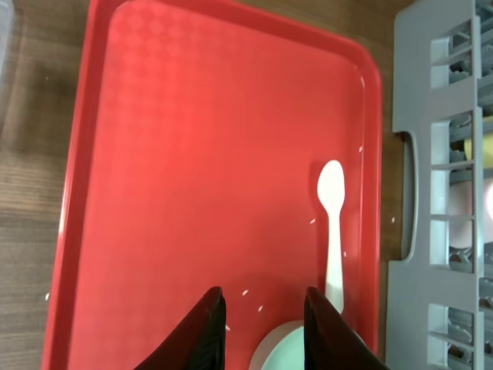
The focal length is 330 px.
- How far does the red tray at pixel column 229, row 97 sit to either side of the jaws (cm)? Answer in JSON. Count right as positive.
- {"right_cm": -4}
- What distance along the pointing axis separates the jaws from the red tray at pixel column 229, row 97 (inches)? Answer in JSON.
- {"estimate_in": 10}
